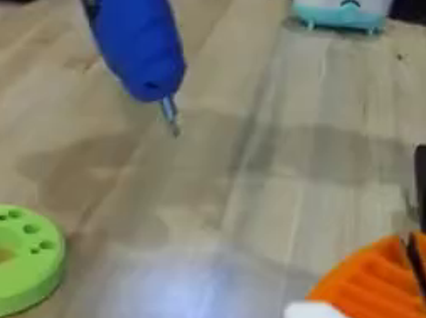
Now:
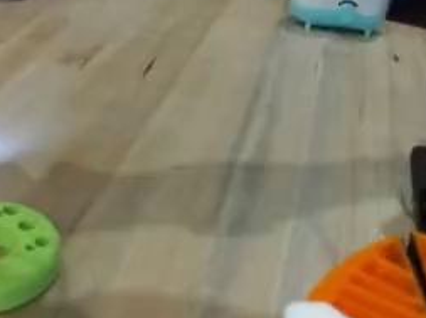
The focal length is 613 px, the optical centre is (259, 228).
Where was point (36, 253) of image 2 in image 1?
[40, 256]
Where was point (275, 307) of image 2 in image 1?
[279, 306]
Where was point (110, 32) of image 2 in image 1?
hidden
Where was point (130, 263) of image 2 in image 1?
[134, 265]
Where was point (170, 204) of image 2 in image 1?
[174, 206]
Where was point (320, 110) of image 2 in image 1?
[324, 110]
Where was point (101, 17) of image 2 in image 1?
hidden
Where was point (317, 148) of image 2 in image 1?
[320, 148]
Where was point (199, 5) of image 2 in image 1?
[202, 7]
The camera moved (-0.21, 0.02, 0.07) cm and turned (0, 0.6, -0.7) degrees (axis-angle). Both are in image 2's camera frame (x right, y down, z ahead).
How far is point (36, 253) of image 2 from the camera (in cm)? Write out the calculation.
In image 1: (40, 256)
Lens distortion: small
Corrected for the turn = (40, 256) rotated by (0, -0.6, 0.7) degrees = (32, 253)
Parallax in x = 32 - 36 = -4 px, too small to triangulate
Depth by eye ≈ 36.7 cm
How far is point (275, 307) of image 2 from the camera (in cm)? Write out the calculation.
In image 1: (279, 306)
Lens distortion: small
Corrected for the turn = (279, 306) rotated by (0, -0.6, 0.7) degrees = (272, 306)
Parallax in x = 272 - 275 = -3 px, too small to triangulate
Depth by eye ≈ 39.3 cm
